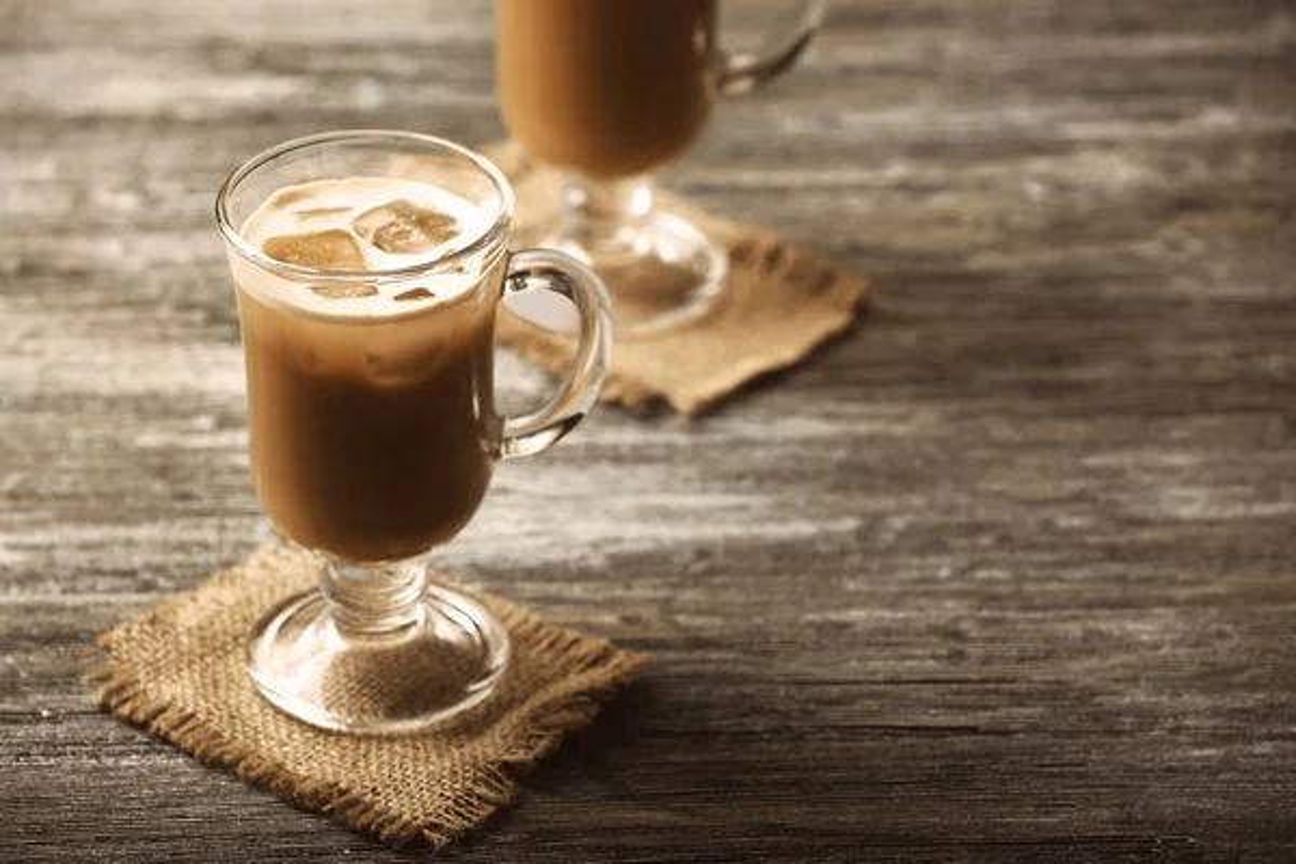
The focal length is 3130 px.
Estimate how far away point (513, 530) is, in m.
0.918
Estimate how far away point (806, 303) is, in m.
1.049
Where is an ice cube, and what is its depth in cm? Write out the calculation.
Pixel: (405, 227)
Opposite edges: (353, 225), (459, 230)
Size in pixels = √((459 − 353)² + (230 − 225)²) = 106 px
Actual size ≈ 2.7 cm
Distance = focal length × actual size / size in pixels = 3130 × 2.7 / 106 = 79.7 cm
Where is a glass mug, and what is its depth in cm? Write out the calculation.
Pixel: (389, 426)
Opposite edges: (376, 729), (398, 132)
Size in pixels = √((398 − 376)² + (729 − 132)²) = 597 px
Actual size ≈ 15.5 cm
Distance = focal length × actual size / size in pixels = 3130 × 15.5 / 597 = 81.3 cm
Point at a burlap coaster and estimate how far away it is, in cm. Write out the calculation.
Pixel: (342, 767)
Opposite edges: (91, 677), (584, 724)
Size in pixels = √((584 − 91)² + (724 − 677)²) = 495 px
Actual size ≈ 13.1 cm
Distance = focal length × actual size / size in pixels = 3130 × 13.1 / 495 = 82.8 cm
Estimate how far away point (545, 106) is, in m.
1.032
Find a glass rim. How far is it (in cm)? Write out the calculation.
Pixel: (363, 275)
Opposite edges: (217, 212), (513, 204)
Size in pixels = √((513 − 217)² + (212 − 204)²) = 296 px
Actual size ≈ 7.5 cm
Distance = focal length × actual size / size in pixels = 3130 × 7.5 / 296 = 79.3 cm
